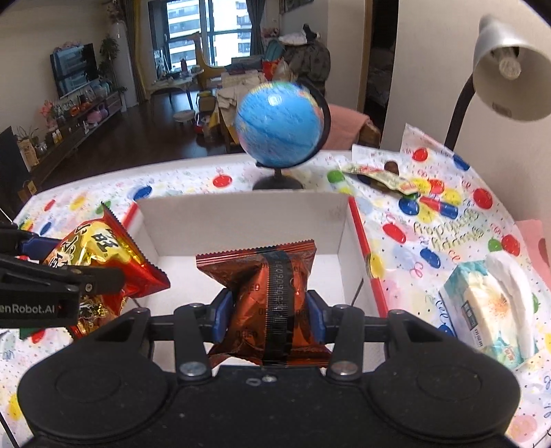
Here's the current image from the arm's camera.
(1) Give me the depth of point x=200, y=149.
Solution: 221.1 cm.
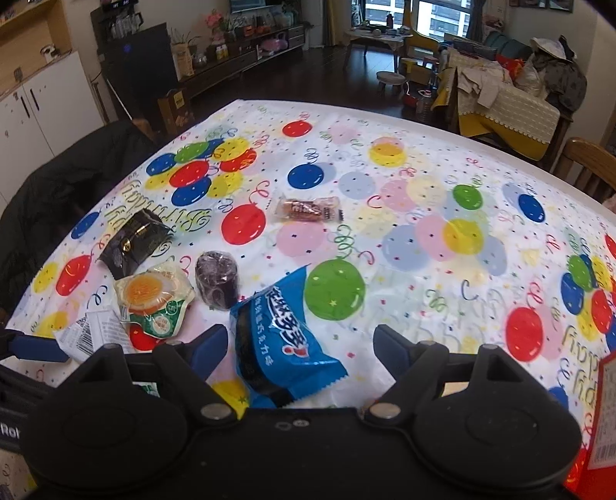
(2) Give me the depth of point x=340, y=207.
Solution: 26.2 cm.
